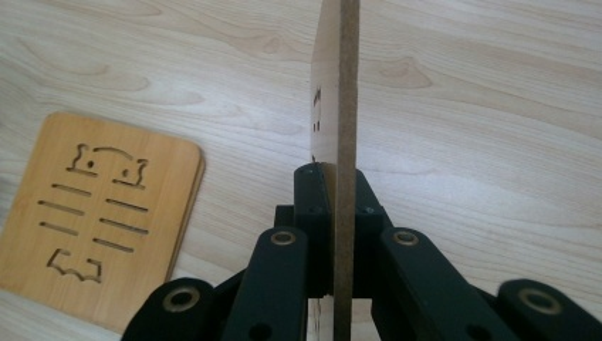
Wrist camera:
Report the depth value at the surface at (x=453, y=122). I need it in cm. Answer in a sentence. The camera is separated from the surface at (x=453, y=122) by 21.7 cm.
Report the depth value at the surface at (x=203, y=175). I need it in cm. Answer in a sentence. The camera is separated from the surface at (x=203, y=175) by 23.3 cm.
Report the depth value at the surface at (x=446, y=249). I need it in cm. Answer in a sentence. The camera is separated from the surface at (x=446, y=249) by 20.3 cm.
Report the depth value at the surface at (x=516, y=98). I need it in cm. Answer in a sentence. The camera is separated from the surface at (x=516, y=98) by 21.5 cm.
Report the depth value at the surface at (x=215, y=23). I need it in cm. Answer in a sentence. The camera is separated from the surface at (x=215, y=23) by 25.4 cm.
Report the depth value at the surface at (x=29, y=304). I need it in cm. Answer in a sentence. The camera is separated from the surface at (x=29, y=304) by 23.1 cm.
